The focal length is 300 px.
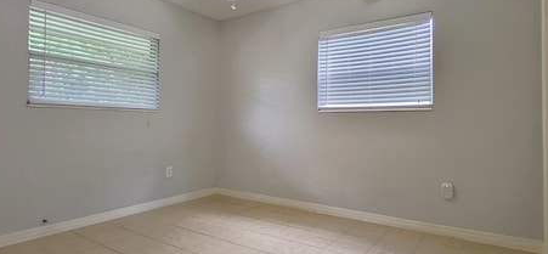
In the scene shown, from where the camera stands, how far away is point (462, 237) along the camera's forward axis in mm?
2423

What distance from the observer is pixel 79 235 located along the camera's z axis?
9.09 feet

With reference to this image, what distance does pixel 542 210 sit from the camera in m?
2.08

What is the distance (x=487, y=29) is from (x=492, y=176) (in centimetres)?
122

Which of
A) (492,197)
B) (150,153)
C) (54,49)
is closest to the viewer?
(492,197)

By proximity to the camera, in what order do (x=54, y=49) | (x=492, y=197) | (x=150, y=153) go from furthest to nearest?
(x=150, y=153) > (x=54, y=49) > (x=492, y=197)

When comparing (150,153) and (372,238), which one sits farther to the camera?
(150,153)

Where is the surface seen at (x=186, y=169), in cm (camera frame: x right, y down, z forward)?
(-109, 53, 390)

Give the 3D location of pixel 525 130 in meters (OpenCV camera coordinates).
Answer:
(1.96, 0.03, 2.13)

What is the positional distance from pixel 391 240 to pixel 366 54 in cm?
177

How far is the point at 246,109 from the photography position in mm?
3949

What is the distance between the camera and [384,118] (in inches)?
111

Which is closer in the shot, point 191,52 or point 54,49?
point 54,49

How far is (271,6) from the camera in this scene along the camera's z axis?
142 inches

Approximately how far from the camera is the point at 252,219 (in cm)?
312

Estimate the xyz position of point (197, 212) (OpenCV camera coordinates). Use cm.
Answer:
(-82, 93, 340)

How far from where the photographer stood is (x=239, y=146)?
4021mm

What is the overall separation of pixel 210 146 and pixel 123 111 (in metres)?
1.24

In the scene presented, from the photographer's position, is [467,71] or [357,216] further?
[357,216]

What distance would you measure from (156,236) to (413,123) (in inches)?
98.6

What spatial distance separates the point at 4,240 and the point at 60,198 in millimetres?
440

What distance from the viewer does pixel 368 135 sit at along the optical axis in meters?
2.92

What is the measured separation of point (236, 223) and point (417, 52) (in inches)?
94.2
